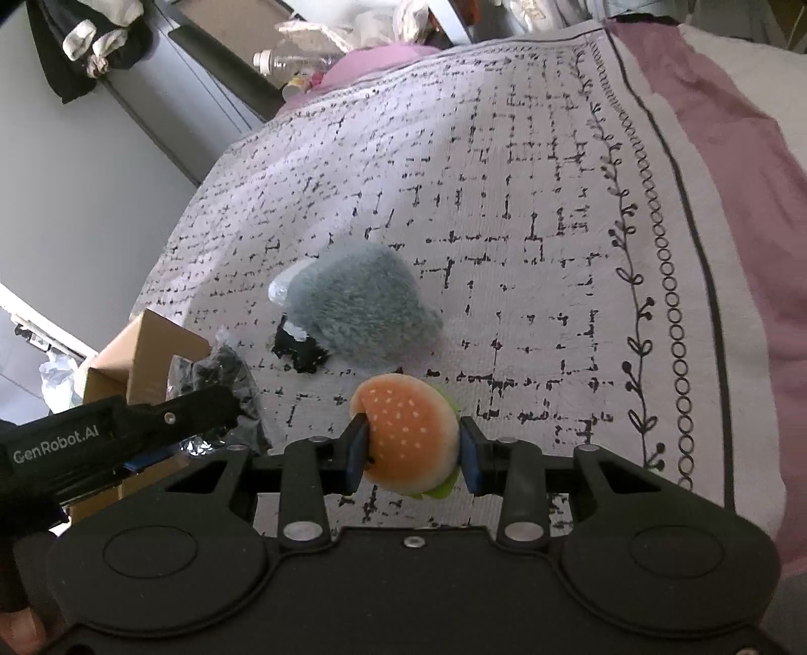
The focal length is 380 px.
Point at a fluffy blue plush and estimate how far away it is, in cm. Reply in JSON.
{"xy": [357, 299], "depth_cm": 18.9}
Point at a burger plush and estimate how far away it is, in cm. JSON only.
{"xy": [413, 458], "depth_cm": 11.3}
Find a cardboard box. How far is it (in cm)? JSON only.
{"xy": [132, 367], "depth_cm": 22.9}
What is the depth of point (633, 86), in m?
0.30
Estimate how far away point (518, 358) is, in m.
0.21
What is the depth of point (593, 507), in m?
0.06
